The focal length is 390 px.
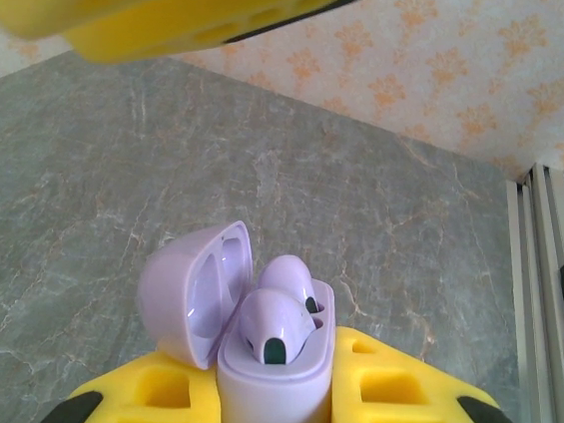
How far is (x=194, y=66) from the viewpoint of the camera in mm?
657

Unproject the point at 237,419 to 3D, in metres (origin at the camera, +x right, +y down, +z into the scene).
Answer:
(-0.007, 0.033, 0.062)

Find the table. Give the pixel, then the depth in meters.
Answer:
(79, 186), 0.409 meters

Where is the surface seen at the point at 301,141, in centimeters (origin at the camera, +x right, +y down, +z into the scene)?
(2.7, -9.7, 53.9)

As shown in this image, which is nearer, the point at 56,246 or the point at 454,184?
the point at 56,246

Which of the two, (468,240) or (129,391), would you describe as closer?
(129,391)

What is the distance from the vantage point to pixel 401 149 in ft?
1.857

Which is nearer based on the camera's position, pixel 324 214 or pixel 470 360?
pixel 470 360

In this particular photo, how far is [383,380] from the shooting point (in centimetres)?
6.9

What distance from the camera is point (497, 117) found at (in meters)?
0.578

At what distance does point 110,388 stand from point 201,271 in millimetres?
24

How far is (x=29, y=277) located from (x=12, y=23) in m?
0.338

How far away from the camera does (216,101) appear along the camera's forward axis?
584mm

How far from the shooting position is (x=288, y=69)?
0.662 m

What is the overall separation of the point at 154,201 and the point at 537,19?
0.518m

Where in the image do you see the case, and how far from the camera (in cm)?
[269, 419], 6.1 cm

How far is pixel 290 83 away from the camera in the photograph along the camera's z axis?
2.215 feet

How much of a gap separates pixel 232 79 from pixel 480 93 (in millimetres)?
381

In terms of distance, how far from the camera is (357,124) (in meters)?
0.597

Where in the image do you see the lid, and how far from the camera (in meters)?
(199,295), 0.071 meters
